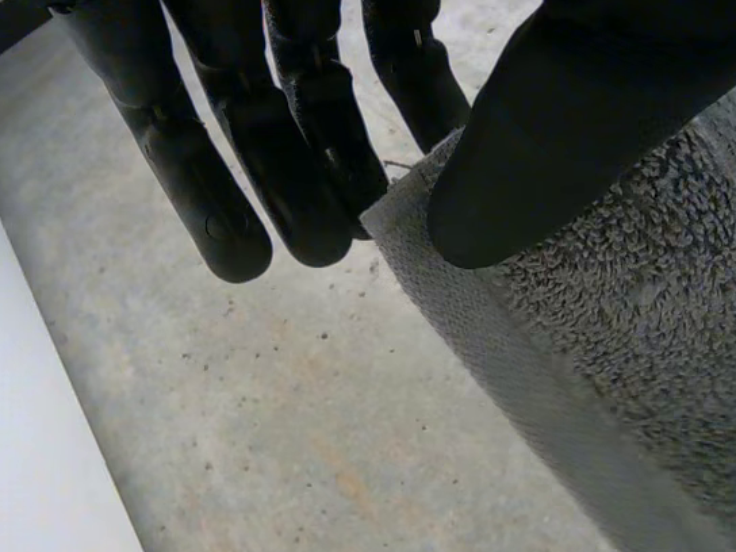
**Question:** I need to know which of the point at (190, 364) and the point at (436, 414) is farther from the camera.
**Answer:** The point at (190, 364).

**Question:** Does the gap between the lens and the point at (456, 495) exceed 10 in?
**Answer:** Yes.

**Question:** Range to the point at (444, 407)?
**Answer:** 22.0 in.

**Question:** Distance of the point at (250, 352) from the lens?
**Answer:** 25.8 in.

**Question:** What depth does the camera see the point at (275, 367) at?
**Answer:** 25.0 in.

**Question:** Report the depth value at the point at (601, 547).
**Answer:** 18.5 in.

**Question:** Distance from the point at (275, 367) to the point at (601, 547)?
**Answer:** 15.1 in.

